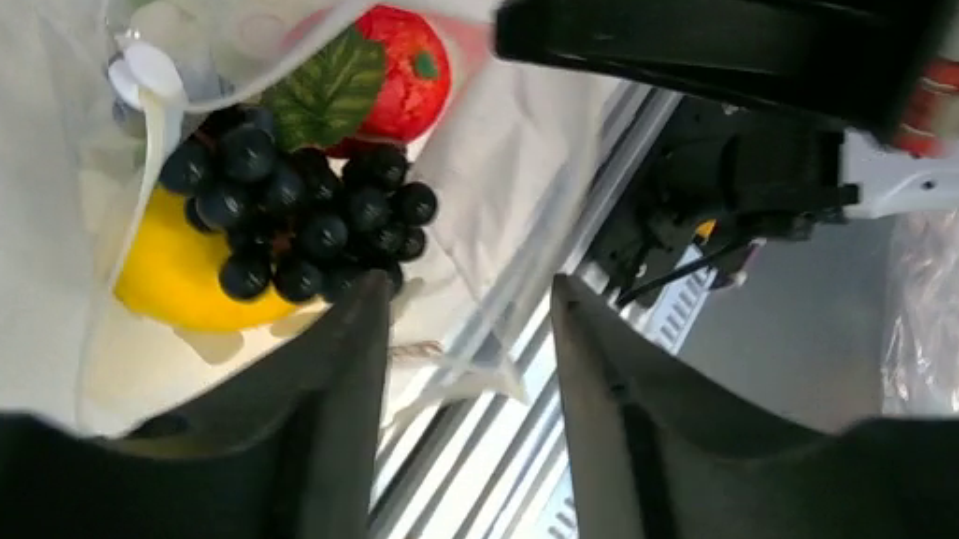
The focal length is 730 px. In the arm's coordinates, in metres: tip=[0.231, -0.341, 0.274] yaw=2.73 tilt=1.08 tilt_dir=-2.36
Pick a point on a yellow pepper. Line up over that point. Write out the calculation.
Yellow pepper: at (174, 274)
Going straight down, the gripper lands at: (288, 277)
Offset right in the image ~ -0.029 m
Offset up in the image ~ 0.001 m
Image right, in the arm's axes = (cos(yaw), sin(yaw)) = (cos(2.73), sin(2.73)) = (-0.916, 0.400)
Image up, in the arm's axes = (-sin(yaw), cos(yaw)) = (-0.400, -0.916)
Move = offset right * image right + offset up * image up = -0.029 * (-0.916, 0.400) + 0.001 * (-0.400, -0.916) = (0.026, -0.013) m
New position = tip + move = (0.231, -0.341) + (0.026, -0.013) = (0.257, -0.354) m
Distance to move = sqrt(0.026**2 + (-0.013)**2) = 0.029 m
Lined up before moving (within 0.02 m)? 0.029 >= 0.02, so no
